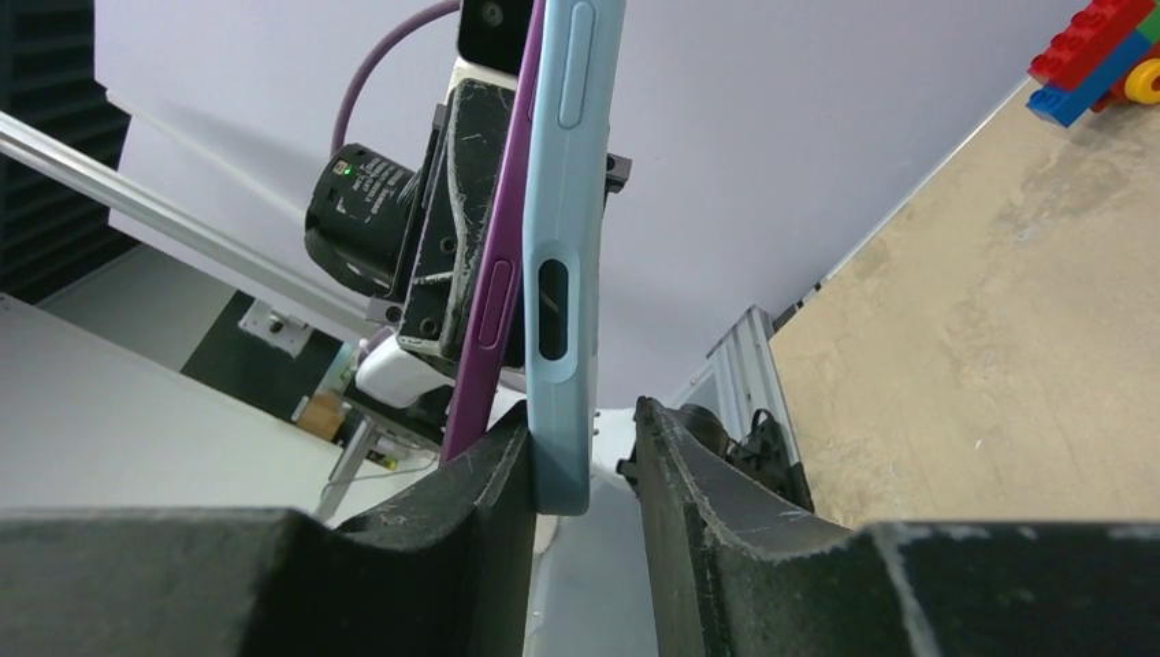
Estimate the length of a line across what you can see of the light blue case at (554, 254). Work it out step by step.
True span ~ 1.2 cm
Edge pixels: (524, 252), (598, 258)
Span in pixels = sqrt((598 - 524)**2 + (258 - 252)**2) = 74 px
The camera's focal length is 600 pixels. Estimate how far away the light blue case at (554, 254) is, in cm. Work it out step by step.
Distance from the camera = focal length * true span / span in pixels = 600 * 1.2 / 74 = 9.7 cm
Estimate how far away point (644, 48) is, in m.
0.607
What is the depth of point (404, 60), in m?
0.674
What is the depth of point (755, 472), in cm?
55.9
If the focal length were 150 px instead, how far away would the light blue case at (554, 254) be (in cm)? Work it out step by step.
Distance from the camera = focal length * true span / span in pixels = 150 * 1.2 / 74 = 2.4 cm
